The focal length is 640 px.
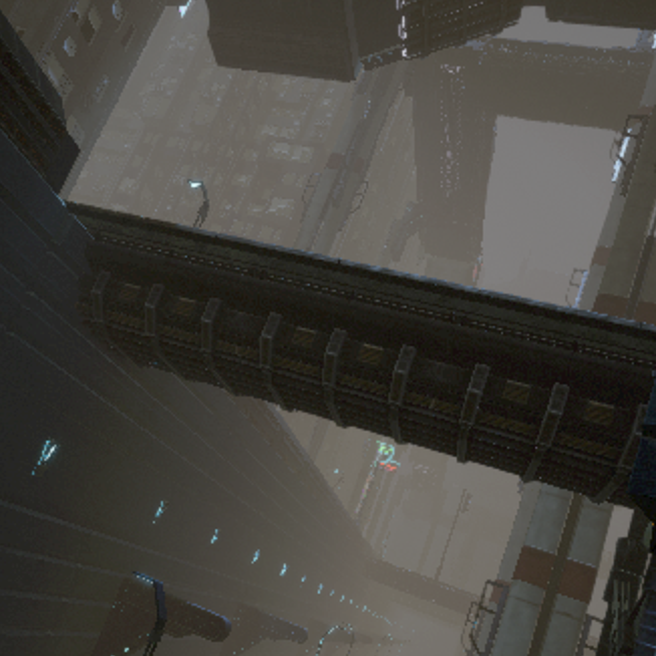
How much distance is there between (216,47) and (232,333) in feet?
63.2

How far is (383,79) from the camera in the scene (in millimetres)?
42133

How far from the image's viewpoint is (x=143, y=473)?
61.3 ft

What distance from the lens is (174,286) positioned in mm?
13641

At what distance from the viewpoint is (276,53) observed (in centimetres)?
2784

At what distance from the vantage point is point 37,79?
515 inches

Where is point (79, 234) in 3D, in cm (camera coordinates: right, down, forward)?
(-530, -188, 1390)

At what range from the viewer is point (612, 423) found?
35.4ft

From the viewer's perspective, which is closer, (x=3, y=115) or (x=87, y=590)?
(x=3, y=115)

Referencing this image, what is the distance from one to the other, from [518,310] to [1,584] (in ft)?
40.6

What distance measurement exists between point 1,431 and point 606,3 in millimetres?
24796

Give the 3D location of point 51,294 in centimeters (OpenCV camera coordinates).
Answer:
(-577, -61, 1338)

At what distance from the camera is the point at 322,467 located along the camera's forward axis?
77.5m

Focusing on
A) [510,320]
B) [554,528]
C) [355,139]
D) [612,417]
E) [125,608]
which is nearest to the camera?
[612,417]

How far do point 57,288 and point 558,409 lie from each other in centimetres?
1011

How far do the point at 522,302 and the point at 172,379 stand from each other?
11154 mm

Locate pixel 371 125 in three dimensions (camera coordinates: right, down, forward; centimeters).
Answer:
(245, -1169, 4183)

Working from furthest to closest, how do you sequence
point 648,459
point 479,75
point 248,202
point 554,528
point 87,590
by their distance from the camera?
point 248,202 → point 479,75 → point 554,528 → point 87,590 → point 648,459

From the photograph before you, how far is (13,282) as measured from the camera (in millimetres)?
12335

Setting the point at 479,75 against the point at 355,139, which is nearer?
the point at 355,139

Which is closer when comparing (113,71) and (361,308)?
(361,308)

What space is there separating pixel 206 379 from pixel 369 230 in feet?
185

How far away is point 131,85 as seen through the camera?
244 ft
